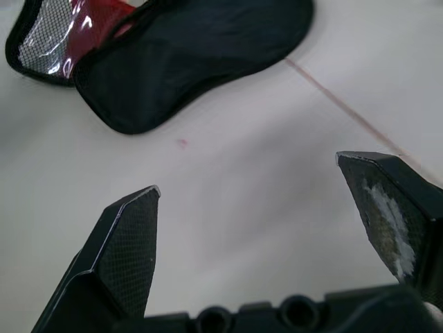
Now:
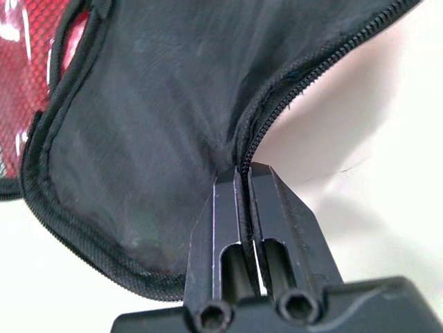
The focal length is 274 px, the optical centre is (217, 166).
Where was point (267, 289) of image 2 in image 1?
on the gripper
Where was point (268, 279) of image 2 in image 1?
on the gripper
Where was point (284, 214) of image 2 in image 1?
on the gripper
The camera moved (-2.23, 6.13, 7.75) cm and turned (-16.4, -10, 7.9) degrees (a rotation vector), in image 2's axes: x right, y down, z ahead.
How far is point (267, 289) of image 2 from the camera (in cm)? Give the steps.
In image 1: it moves with the camera, so can't triangulate
Estimated depth ≈ 6.1 cm
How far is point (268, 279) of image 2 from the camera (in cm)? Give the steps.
In image 1: it moves with the camera, so can't triangulate
Estimated depth ≈ 6.1 cm
